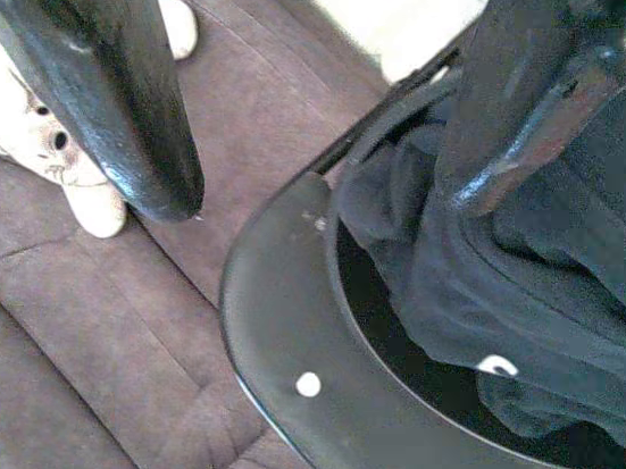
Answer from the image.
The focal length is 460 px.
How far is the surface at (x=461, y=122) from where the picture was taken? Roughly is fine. 9 cm from the camera.
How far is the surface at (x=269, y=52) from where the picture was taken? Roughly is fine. 72 cm from the camera.
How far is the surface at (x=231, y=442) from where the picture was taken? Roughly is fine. 81 cm from the camera.
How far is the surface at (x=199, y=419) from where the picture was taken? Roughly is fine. 79 cm from the camera.
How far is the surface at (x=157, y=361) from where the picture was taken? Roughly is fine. 80 cm from the camera.
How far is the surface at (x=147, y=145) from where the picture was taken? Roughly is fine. 7 cm from the camera.
